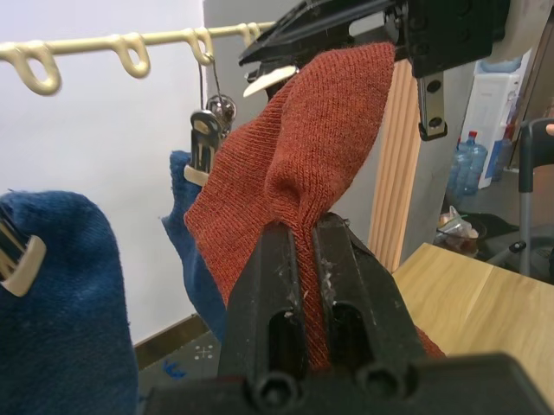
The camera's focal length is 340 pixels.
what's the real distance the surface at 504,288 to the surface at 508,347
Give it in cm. 11.5
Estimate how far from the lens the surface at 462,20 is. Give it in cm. 12.5
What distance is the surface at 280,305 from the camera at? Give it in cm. 6.5
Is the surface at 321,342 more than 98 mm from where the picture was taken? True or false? False
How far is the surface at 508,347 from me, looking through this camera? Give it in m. 0.336
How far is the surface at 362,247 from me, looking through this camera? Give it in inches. 3.2
